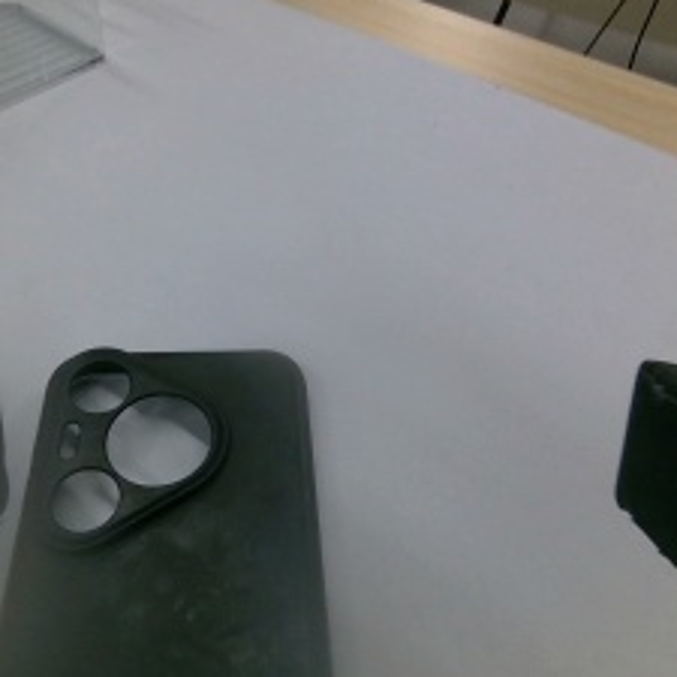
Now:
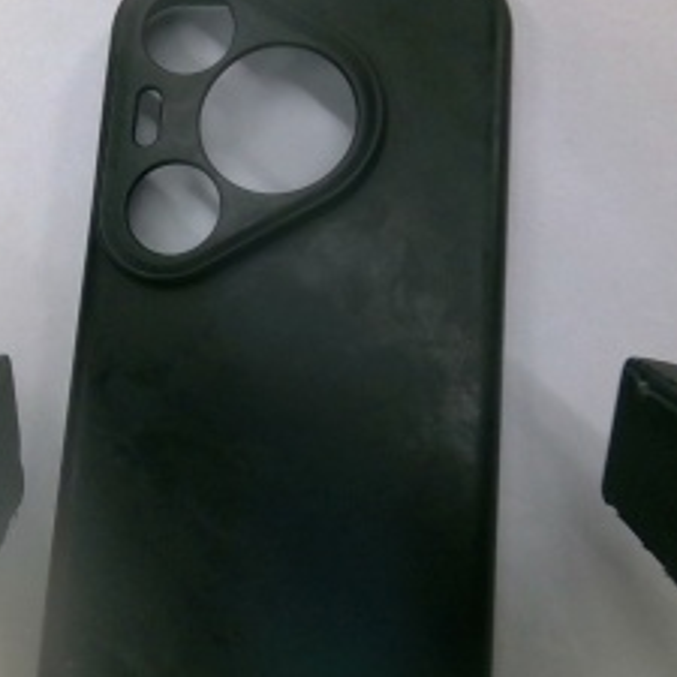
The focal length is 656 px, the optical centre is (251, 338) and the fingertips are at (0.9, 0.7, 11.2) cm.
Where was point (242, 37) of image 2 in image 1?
[135, 390]
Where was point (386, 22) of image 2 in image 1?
[227, 380]
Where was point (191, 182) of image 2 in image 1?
[97, 486]
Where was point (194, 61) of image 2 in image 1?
[102, 406]
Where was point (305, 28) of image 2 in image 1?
[176, 384]
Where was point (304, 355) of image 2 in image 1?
[180, 599]
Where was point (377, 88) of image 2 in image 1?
[223, 418]
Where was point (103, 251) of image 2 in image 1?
[30, 531]
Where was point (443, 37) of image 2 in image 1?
[263, 387]
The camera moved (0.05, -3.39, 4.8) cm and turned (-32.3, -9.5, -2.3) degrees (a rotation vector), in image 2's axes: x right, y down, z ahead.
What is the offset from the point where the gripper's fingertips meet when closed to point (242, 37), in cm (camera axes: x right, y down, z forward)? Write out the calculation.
In image 1: (135, 390)
Lens distortion: small
With the camera's turn undone = (135, 390) rotated by (32.3, 9.5, 2.3) degrees = (246, -9)
Disparity in y = -9 - 37 = -46 px
Pixels from centre = -9 - 338 = -347 px
Depth = (focal length * move down - pixels from centre * move ahead) / disparity = (656 * (-3.39) - (-347) * 4.8) / (-46) = (-2223.84 - (-1665.6)) / (-46) = -558.24 / (-46) = 12.1 cm
Right of the camera = (x - centre x) * depth / focal length = (242 - 251) * 12.1 / 656 = -0.2 cm
Down from the camera = (y - centre y) * depth / focal length = (37 - 338) * 12.1 / 656 = -5.6 cm
From the fingertips = (right, down, depth) - fingertips = (-0.2, -5.6, 12.1) - (0.9, 0.7, 11.2) = (-1.1, -6.3, 0.9) cm
Would the fingertips close on that exact spot? no
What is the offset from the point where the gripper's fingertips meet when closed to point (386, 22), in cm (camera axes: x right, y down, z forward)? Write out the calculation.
In image 1: (227, 380)
Lens distortion: small
With the camera's turn undone = (227, 380) rotated by (32.3, 9.5, 2.3) degrees = (350, -21)
Disparity in y = -21 - 22 = -43 px
Pixels from centre = -21 - 338 = -359 px
Depth = (focal length * move down - pixels from centre * move ahead) / disparity = (656 * (-3.39) - (-359) * 4.8) / (-43) = (-2223.84 - (-1723.2)) / (-43) = -500.64 / (-43) = 11.6 cm
Right of the camera = (x - centre x) * depth / focal length = (386 - 251) * 11.6 / 656 = 2.4 cm
Down from the camera = (y - centre y) * depth / focal length = (22 - 338) * 11.6 / 656 = -5.6 cm
From the fingertips = (right, down, depth) - fingertips = (2.4, -5.6, 11.6) - (0.9, 0.7, 11.2) = (1.5, -6.3, 0.4) cm
Would the fingertips close on that exact spot? no
